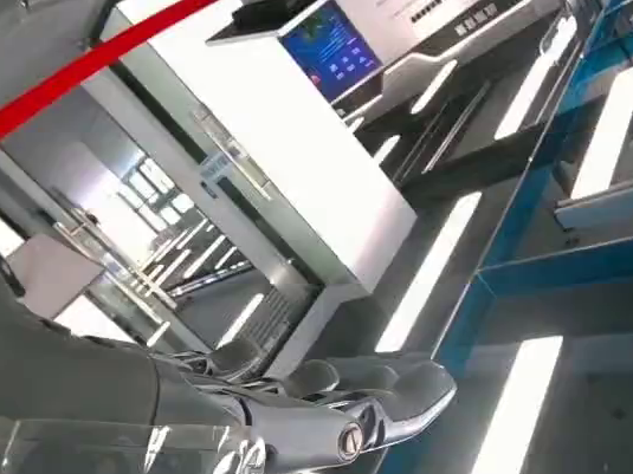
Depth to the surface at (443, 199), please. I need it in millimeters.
4465 millimeters
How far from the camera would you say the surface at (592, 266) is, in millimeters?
2353 millimeters
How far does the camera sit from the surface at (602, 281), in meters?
2.366 meters
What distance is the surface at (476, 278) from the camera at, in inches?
108.6 inches
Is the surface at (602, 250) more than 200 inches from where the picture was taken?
no
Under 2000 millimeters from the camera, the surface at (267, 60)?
no
